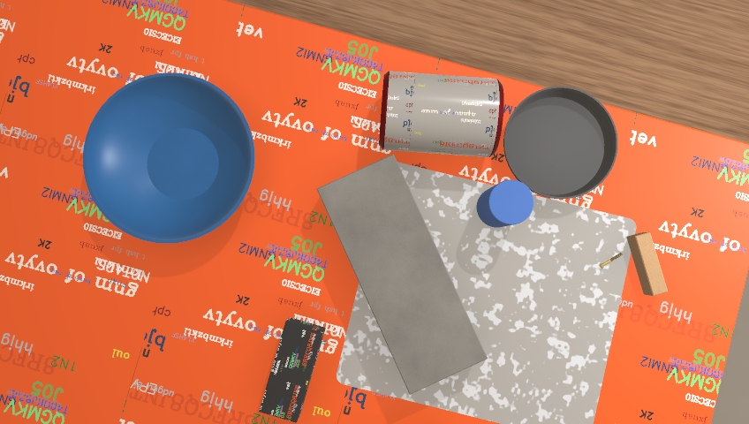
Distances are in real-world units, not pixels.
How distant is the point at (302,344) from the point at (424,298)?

4.9 inches

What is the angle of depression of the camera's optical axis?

86°

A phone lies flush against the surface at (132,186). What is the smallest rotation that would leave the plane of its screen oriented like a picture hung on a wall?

55°

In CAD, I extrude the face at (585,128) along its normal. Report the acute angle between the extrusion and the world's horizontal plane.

90°

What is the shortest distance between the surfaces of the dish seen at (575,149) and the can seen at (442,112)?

0.4 inches

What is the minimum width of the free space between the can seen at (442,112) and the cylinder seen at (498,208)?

1.1 inches

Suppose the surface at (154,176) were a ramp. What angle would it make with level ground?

1°

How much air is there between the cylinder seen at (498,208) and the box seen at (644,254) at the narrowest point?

4.4 inches

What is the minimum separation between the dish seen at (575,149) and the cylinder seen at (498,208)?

0.4 inches

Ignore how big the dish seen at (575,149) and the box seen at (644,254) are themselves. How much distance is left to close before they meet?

2.4 inches

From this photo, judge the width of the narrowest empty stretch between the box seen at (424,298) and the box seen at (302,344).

2.0 inches

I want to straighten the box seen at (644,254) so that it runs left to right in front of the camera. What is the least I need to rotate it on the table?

75°

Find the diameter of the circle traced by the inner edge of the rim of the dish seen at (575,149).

4.2 inches

